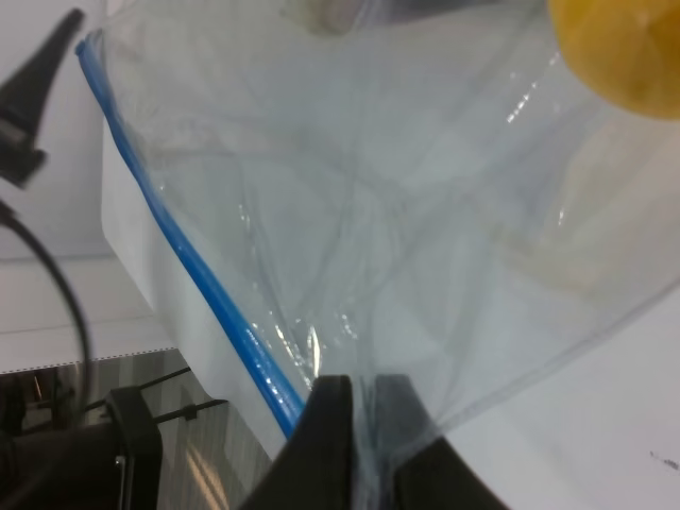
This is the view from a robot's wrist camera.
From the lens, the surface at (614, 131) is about 24.3 centimetres away.
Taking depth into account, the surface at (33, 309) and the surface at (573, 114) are 83.7 centimetres apart.
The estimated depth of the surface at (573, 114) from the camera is 25.8 centimetres.
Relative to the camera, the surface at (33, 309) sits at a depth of 90.1 centimetres.
